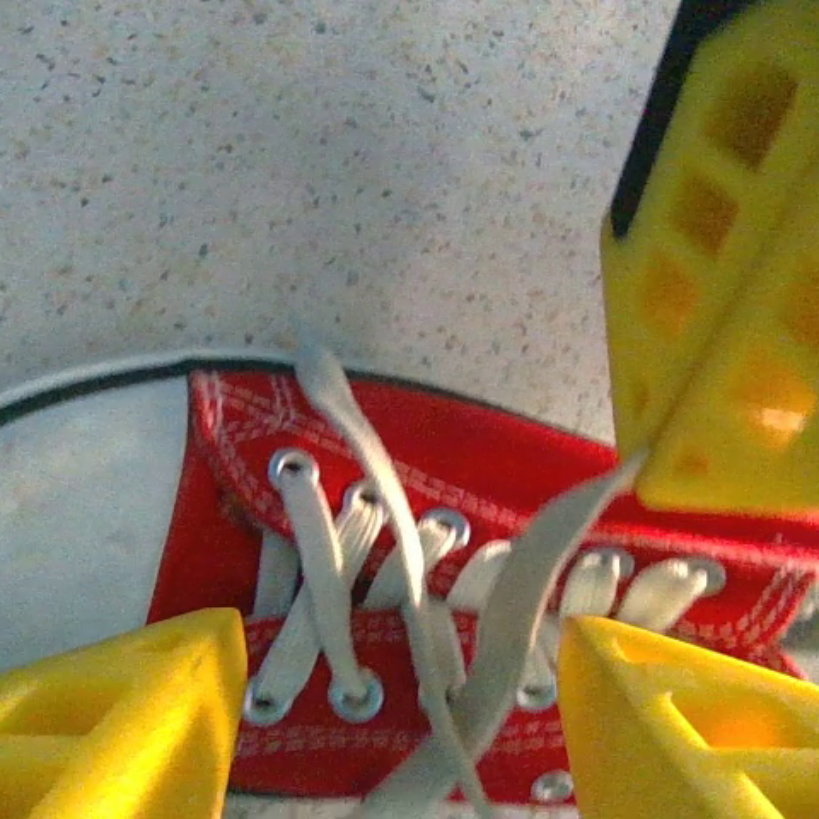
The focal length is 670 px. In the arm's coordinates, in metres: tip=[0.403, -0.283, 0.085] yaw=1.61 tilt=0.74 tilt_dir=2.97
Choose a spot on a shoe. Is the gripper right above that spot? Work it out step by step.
Shoe: pixel (110, 499)
Spot straight below the gripper: (375, 636)
Error right in the image: about -0.046 m
Error up in the image: about 0.024 m
Image right, in the arm's axes = (cos(yaw), sin(yaw)) = (cos(1.61), sin(1.61)) = (-0.039, 0.999)
Image up, in the arm's axes = (-sin(yaw), cos(yaw)) = (-0.999, -0.039)
Move = error right * image right + error up * image up = -0.046 * (-0.039, 0.999) + 0.024 * (-0.999, -0.039) = (-0.022, -0.047) m
Target = tip + move = (0.403, -0.283) + (-0.022, -0.047) = (0.381, -0.330) m
Distance to move = sqrt((-0.022)^2 + (-0.047)^2) = 0.052 m
Lined up (within 0.02 m)? 0.052 >= 0.02, so no
